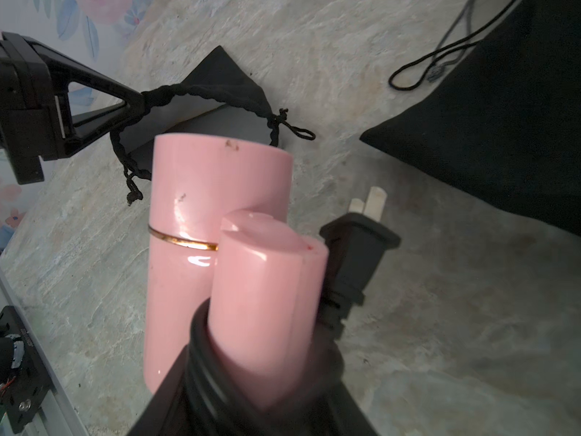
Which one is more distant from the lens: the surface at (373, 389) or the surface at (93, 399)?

the surface at (93, 399)

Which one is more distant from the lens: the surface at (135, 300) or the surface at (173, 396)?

the surface at (135, 300)

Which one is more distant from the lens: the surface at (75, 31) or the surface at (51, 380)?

the surface at (75, 31)

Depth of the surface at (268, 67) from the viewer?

14.7 inches

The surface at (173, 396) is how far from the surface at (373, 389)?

7.9 inches

